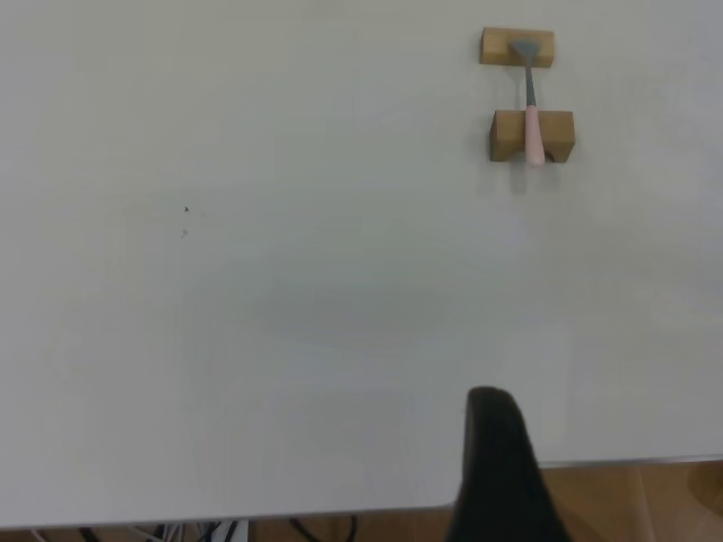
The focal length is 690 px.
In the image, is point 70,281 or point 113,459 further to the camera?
point 70,281

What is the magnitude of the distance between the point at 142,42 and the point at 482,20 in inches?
11.84

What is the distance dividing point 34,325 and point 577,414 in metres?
0.39

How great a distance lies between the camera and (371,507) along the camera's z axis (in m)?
0.45

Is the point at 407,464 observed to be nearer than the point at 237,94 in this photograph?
Yes

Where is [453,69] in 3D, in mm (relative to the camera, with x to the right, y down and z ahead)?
(73, -182, 602)

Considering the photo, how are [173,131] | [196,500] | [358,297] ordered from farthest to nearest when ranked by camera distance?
[173,131], [358,297], [196,500]

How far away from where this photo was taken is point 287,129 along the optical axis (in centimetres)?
57.2

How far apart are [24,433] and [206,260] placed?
0.17 metres

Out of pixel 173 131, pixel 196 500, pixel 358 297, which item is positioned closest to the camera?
pixel 196 500

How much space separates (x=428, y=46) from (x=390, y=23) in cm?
4.3

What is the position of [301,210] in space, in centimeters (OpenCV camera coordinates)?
(-5.3, -5.4, 54.0)

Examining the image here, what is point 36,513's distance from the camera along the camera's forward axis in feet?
1.45

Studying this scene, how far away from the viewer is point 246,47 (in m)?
0.61

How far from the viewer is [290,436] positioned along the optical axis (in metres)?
0.47

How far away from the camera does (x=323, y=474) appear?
1.494ft

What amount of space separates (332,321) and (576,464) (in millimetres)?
192

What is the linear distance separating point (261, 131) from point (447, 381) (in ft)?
0.84

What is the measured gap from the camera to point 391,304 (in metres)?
0.51

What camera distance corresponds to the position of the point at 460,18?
626 mm

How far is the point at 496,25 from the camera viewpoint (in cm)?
62.4

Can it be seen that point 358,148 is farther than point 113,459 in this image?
Yes

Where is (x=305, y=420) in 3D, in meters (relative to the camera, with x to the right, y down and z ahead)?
(-0.043, 0.096, 0.470)
